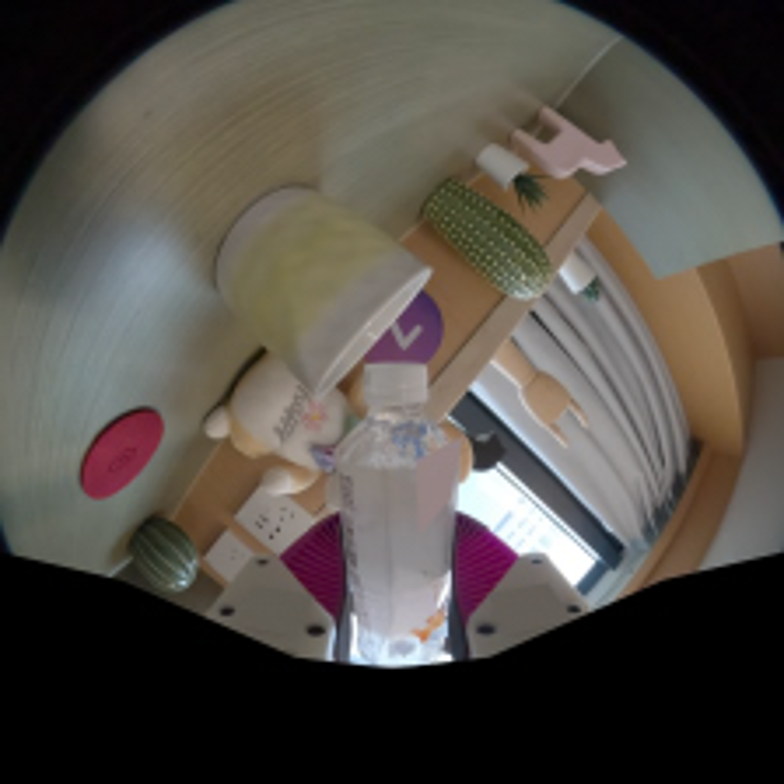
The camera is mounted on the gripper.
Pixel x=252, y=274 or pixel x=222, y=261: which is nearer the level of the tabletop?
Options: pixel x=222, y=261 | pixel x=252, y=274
pixel x=222, y=261
